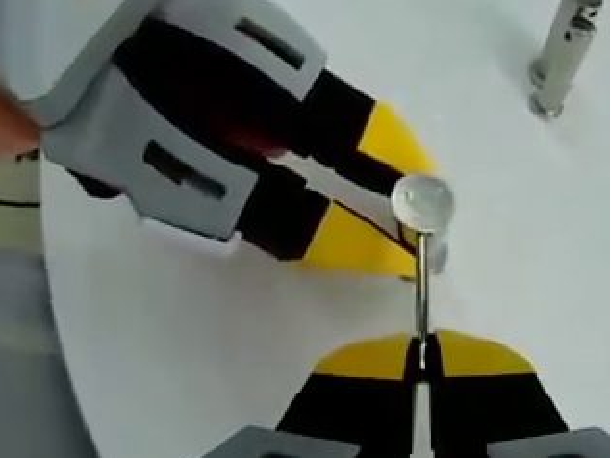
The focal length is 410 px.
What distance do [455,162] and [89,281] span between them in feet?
0.690

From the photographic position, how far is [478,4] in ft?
0.703

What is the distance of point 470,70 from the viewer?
0.199m

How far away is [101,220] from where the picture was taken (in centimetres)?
22.2

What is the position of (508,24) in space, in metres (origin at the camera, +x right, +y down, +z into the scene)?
(0.122, -0.126, 0.204)

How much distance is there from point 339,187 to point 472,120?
7.7 centimetres

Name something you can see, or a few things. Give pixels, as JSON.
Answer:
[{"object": "cotter pin", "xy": [422, 285]}]

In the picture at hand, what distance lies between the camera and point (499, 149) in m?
0.181

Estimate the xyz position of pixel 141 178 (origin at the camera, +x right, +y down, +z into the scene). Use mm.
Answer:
(-46, -12, 106)

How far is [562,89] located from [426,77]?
0.075 meters

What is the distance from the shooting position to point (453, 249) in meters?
0.172

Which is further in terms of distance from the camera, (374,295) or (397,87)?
(397,87)

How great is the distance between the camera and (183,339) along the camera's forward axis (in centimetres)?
18.8

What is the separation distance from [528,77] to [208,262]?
19.7cm

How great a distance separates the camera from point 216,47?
0.112 meters

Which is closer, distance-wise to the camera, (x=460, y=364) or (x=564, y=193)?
(x=460, y=364)

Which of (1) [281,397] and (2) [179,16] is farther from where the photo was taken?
(1) [281,397]

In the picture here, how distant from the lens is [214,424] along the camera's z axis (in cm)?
17.2
